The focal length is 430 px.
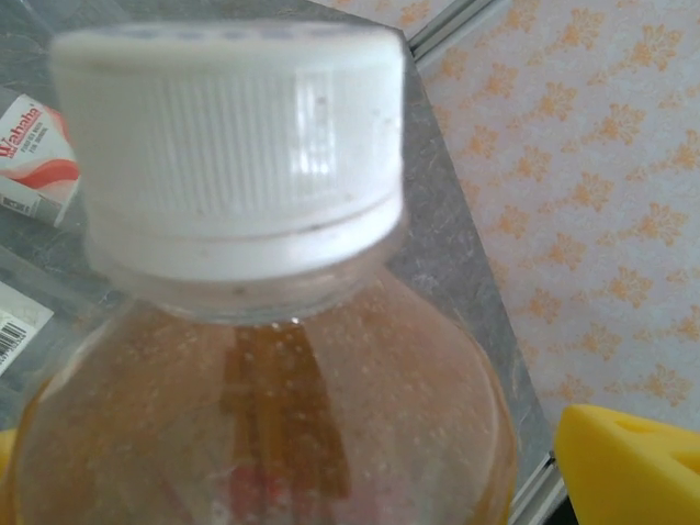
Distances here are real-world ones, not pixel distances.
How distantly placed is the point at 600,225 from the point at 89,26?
64.1 centimetres

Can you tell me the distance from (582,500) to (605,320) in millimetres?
627

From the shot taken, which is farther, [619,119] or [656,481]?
[619,119]

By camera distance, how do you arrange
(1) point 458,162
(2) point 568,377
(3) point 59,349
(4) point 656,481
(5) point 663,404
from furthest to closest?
(1) point 458,162
(2) point 568,377
(5) point 663,404
(3) point 59,349
(4) point 656,481

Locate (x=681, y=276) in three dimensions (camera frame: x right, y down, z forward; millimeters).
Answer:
(423, 17, 550)

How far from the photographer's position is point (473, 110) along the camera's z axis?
714 millimetres

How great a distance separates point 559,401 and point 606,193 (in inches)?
12.83

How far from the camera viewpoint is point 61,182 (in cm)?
25.6

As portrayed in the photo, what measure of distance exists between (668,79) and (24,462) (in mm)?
688

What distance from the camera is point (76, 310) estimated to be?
293 mm

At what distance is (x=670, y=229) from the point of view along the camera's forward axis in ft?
1.808

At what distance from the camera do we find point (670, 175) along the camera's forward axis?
1.779 ft

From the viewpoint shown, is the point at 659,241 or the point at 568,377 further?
the point at 568,377

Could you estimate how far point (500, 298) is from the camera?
0.671 meters

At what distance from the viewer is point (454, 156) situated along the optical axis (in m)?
0.751

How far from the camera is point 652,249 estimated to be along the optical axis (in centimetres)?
56.9

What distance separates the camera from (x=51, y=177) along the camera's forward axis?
253mm

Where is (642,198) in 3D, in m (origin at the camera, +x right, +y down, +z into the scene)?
(0.384, -0.084, 0.567)

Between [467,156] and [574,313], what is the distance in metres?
0.303

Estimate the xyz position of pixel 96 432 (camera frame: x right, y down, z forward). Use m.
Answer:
(-0.047, 0.031, 0.078)

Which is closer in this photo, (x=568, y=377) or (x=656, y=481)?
(x=656, y=481)

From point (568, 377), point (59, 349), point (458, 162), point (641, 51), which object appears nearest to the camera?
point (59, 349)

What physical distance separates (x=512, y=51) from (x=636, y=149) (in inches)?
9.15
